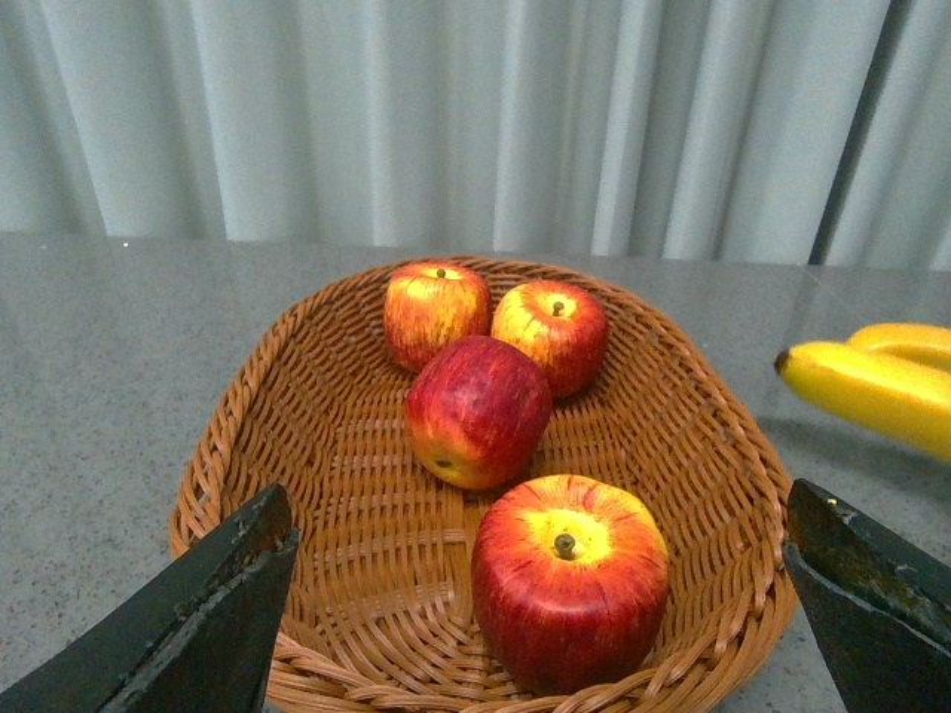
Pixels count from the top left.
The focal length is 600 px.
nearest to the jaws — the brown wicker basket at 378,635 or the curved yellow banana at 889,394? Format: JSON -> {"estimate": "brown wicker basket"}
